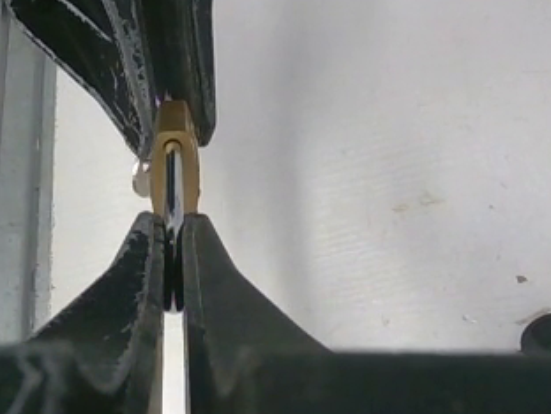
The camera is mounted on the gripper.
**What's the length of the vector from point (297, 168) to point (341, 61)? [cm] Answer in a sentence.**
I get 6.8 cm.

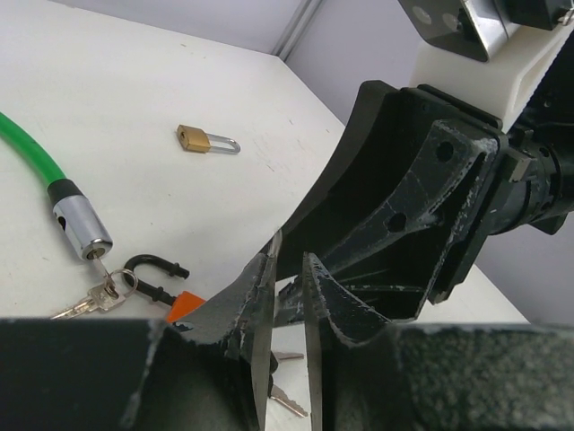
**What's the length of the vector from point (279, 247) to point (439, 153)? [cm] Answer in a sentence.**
I get 8.9 cm.

